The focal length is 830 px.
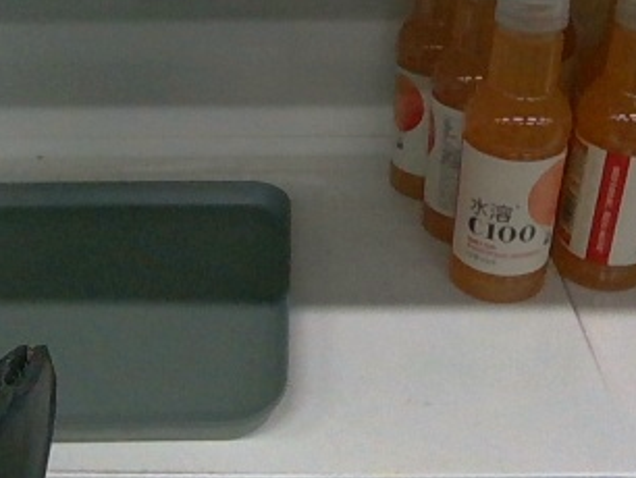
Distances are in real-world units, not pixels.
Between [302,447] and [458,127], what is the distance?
22.7 centimetres

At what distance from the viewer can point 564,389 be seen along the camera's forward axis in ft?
1.55

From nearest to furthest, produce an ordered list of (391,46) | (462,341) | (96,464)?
(96,464)
(462,341)
(391,46)

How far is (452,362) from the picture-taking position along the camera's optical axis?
1.598 feet

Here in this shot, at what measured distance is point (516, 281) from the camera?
0.52 m

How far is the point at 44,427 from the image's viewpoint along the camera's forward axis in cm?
10.0

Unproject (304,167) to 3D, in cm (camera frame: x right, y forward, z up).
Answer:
(-1.1, 66.9, 5.9)

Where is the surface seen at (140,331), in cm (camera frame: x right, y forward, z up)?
(-10.6, 50.1, -5.5)

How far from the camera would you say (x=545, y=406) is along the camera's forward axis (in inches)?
18.13

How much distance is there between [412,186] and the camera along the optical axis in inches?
24.49

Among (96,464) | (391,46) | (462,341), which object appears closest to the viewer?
(96,464)

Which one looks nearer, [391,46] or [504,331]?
[504,331]

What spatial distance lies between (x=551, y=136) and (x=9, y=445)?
0.43 meters

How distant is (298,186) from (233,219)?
7.1 centimetres

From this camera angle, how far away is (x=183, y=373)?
0.47 meters

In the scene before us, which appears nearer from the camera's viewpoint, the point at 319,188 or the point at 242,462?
the point at 242,462

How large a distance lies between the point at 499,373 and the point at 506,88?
0.534ft

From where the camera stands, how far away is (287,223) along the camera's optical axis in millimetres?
580

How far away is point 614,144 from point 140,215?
0.33m

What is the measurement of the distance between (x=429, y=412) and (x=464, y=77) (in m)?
0.21

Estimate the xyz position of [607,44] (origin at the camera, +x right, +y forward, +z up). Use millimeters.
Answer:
(173, 494, 117)

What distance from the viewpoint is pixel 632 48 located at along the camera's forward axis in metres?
0.47

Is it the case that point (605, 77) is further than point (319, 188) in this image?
No
